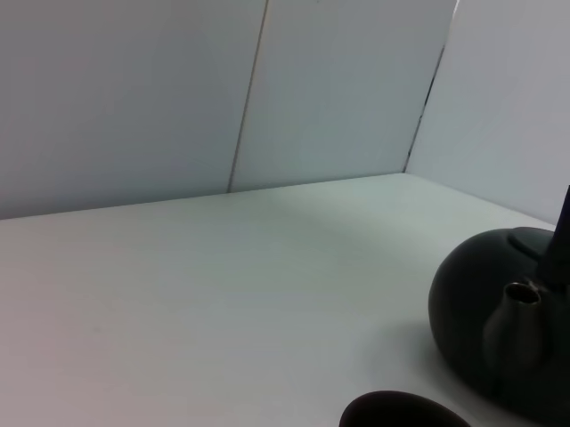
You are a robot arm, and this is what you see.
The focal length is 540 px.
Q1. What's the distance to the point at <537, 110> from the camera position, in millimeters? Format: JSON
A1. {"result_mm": 754}

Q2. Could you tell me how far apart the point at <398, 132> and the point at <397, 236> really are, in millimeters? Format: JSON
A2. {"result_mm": 298}

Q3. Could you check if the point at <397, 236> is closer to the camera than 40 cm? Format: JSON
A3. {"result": false}

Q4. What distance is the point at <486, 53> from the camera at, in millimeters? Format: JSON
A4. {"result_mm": 783}

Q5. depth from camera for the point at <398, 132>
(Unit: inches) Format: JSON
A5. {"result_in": 32.1}

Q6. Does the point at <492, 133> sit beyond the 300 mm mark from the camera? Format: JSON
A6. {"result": true}

